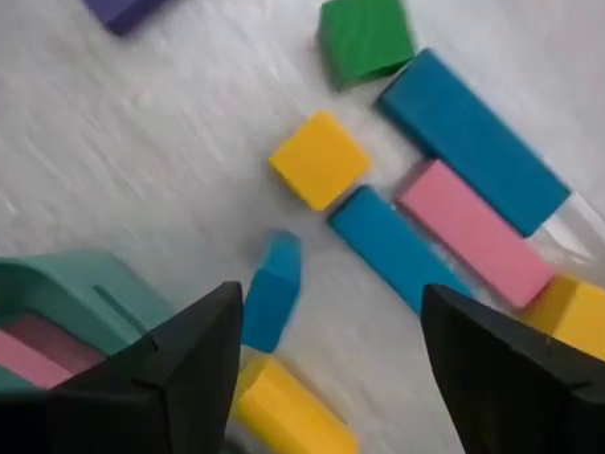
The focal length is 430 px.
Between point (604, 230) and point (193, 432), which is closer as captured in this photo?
point (193, 432)

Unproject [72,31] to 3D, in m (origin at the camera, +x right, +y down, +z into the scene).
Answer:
(-0.105, -0.089, 0.194)

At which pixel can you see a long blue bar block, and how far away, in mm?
(471, 139), 185 mm

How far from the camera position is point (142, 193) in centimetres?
20.4

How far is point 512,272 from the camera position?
7.56 inches

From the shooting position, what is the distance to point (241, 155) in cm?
20.1

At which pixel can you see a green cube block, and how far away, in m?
(366, 36), 0.164 m

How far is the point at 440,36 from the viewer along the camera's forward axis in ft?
0.63

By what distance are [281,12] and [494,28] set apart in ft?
0.31

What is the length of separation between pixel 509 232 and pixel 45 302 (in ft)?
0.71

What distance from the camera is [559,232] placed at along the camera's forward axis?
203 mm

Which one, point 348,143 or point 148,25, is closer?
point 348,143

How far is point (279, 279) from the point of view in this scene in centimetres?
13.0

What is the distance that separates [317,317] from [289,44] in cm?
12.8

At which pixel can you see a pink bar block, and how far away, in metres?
(475,232), 0.190 metres

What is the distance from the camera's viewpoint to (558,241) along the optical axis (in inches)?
8.03

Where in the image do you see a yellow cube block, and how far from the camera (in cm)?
(321, 160), 17.1 cm

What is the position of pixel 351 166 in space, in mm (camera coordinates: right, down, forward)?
(19, -24, 171)

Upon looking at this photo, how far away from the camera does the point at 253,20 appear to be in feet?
0.63

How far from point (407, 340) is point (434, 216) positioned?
0.213 feet

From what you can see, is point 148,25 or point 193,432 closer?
point 193,432
